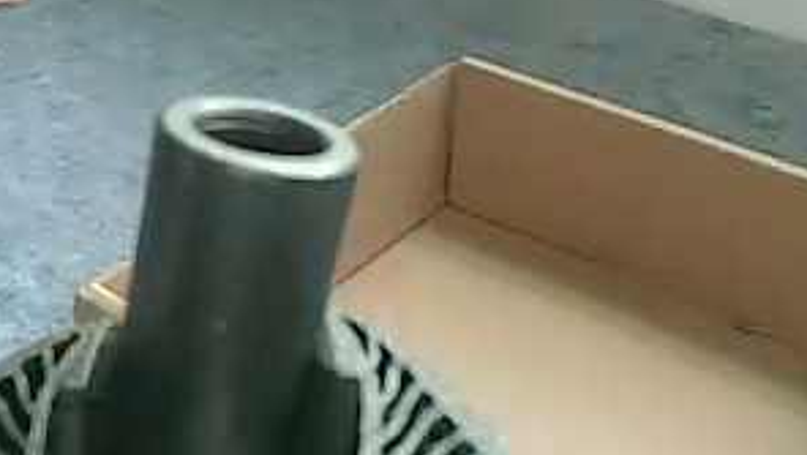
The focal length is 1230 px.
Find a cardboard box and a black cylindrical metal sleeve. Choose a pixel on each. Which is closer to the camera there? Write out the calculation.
Cardboard box: pixel (674, 311), depth ≈ 34.0 cm
Black cylindrical metal sleeve: pixel (252, 178), depth ≈ 10.4 cm
Depths: 10.4 < 34.0
Closer: black cylindrical metal sleeve
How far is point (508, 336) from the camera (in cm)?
33.1
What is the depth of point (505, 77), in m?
0.356
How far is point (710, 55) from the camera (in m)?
0.471
